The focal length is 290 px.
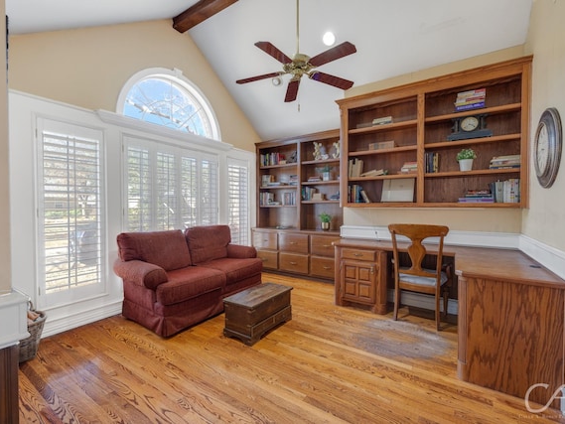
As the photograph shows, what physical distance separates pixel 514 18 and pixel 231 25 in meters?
3.11

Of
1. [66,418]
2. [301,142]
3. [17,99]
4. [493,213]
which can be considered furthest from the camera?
[301,142]

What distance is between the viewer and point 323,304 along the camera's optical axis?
349cm

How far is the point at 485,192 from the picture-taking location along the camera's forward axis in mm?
3074

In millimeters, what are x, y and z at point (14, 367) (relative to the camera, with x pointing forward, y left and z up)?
(1005, 962, -559)

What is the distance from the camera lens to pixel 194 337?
2.63 m

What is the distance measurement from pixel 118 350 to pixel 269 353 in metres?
1.28

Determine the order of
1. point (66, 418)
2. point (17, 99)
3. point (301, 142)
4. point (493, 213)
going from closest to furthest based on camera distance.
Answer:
point (66, 418) < point (17, 99) < point (493, 213) < point (301, 142)

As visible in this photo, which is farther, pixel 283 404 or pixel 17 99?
pixel 17 99

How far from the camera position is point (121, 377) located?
79.0 inches

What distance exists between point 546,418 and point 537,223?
4.63ft

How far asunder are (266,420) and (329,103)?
3.97 m

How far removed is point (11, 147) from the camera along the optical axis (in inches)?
93.1

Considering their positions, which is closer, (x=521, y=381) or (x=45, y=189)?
(x=521, y=381)

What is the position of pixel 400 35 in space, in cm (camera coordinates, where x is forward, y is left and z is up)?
(319, -130, 195)

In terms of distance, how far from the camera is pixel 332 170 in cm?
479

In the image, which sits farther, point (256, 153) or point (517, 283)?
point (256, 153)

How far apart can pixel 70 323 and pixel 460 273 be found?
11.4 ft

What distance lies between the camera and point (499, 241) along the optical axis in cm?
303

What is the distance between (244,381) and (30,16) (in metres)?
3.33

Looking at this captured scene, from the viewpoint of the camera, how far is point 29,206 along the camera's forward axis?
8.16 ft

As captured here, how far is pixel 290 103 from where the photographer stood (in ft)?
14.7

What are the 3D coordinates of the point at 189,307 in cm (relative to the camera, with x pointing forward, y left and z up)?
(280, 92, -94)
